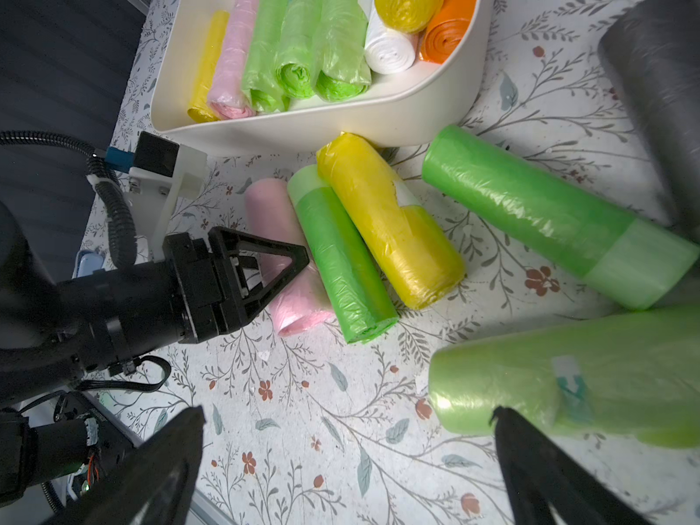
the cream-white rectangular plastic storage box at (330, 122) less than 80 mm from the end effector fingertips
(Y/N)
N

